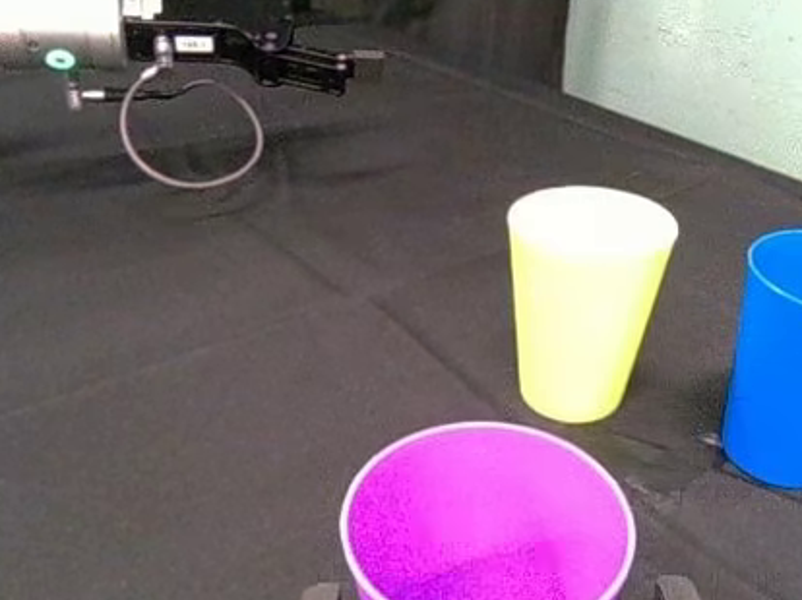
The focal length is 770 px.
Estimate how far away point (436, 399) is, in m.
0.33
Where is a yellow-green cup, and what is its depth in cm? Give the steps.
Pixel: (582, 360)
Endpoints: (592, 186), (592, 420)
Span in the image = 420 - 186 = 234 px
Actual span ≈ 9.7 cm
Distance = focal length · actual span / span in the image = 770 · 9.7 / 234 = 31.9 cm
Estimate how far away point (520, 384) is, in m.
0.33
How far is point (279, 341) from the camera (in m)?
0.36
